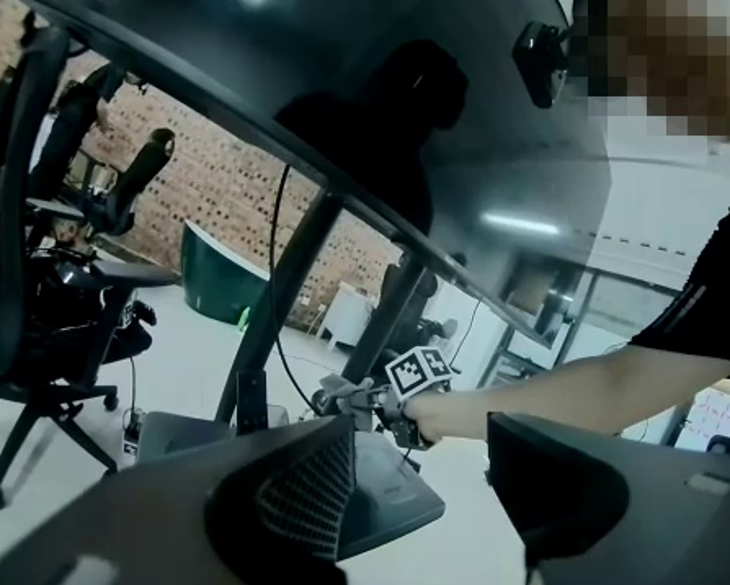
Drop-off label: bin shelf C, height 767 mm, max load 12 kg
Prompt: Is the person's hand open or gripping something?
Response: Gripping something

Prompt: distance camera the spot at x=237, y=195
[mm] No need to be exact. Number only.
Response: 2544

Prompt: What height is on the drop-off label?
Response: 767 mm

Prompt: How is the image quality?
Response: The image is somewhat soft and tilted, with a cool tint and a pixelated patch at the top right.

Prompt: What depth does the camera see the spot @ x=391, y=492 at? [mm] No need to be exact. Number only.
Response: 368

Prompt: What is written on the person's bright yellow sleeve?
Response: The sleeve is black, not yellow.

